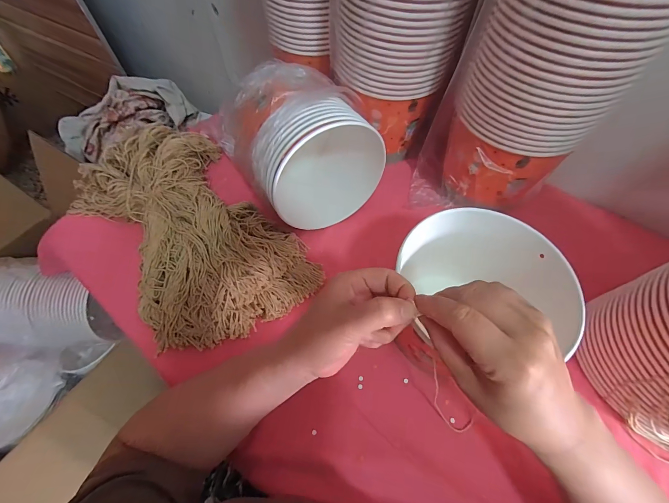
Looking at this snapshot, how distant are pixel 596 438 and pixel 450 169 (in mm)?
352

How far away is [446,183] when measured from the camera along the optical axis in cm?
46.4

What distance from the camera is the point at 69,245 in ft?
1.481

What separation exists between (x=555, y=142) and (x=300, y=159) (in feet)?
1.160

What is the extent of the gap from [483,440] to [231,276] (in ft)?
1.116

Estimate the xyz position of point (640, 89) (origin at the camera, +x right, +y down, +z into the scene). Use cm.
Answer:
(60.0, -31.7, 58.4)

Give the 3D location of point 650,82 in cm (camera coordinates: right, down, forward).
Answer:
(60.8, -32.5, 57.4)

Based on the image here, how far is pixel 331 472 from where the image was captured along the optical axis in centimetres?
30.5

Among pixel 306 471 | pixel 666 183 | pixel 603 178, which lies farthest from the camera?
pixel 603 178

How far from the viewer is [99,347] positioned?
0.674 metres

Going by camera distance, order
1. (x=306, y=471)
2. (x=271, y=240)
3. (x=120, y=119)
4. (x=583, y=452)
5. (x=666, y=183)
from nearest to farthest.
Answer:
1. (x=583, y=452)
2. (x=306, y=471)
3. (x=271, y=240)
4. (x=666, y=183)
5. (x=120, y=119)

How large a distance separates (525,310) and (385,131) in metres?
0.359

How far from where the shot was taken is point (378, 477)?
0.995ft

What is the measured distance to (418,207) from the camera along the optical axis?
47.2 centimetres

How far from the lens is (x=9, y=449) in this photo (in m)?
0.578

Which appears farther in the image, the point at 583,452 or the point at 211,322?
the point at 211,322

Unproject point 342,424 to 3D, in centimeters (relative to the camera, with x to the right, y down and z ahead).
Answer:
(0.8, 19.1, 32.9)

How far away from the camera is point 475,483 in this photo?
11.62 inches

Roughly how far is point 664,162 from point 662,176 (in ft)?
0.083

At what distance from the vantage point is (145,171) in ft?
1.392

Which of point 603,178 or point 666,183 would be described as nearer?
point 666,183

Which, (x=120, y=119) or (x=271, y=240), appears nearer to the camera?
(x=271, y=240)
